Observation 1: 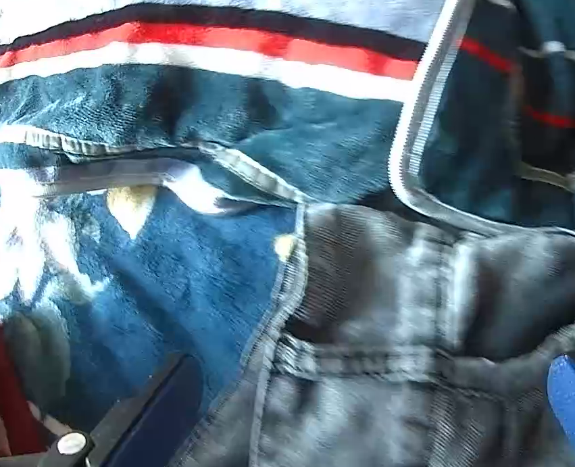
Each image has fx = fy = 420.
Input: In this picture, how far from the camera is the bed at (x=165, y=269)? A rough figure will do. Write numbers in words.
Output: twenty-two centimetres
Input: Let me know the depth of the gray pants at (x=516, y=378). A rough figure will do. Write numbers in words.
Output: thirteen centimetres
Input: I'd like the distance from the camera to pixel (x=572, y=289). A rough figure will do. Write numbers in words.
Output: fourteen centimetres
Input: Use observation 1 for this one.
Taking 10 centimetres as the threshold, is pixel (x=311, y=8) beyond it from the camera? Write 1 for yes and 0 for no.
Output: 1
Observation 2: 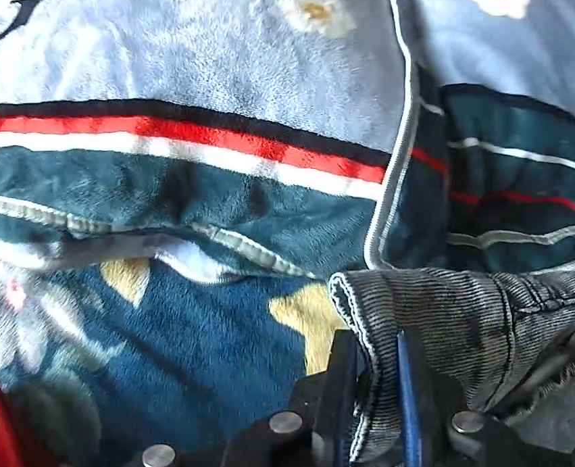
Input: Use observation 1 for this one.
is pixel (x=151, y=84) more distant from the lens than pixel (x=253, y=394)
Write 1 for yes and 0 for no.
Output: 1
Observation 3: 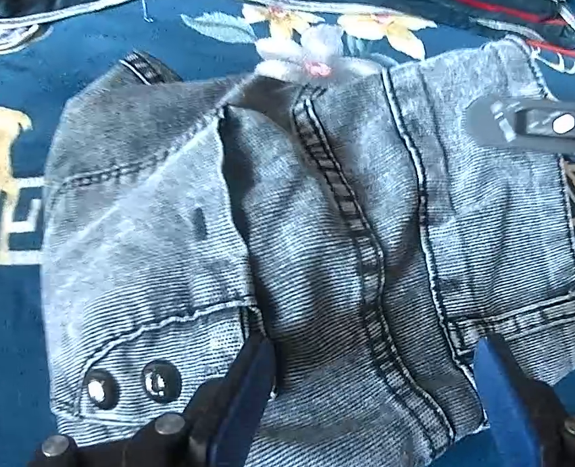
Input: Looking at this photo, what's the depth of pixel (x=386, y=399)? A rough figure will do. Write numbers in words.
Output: fourteen centimetres
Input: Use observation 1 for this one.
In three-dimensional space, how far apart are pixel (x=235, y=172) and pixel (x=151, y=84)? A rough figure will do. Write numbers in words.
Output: seven centimetres
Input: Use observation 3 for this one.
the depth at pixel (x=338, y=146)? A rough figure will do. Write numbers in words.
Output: eighteen centimetres
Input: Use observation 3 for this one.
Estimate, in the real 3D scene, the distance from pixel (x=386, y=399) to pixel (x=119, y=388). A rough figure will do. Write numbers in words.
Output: ten centimetres
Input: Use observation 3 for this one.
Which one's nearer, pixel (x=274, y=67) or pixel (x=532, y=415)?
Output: pixel (x=532, y=415)
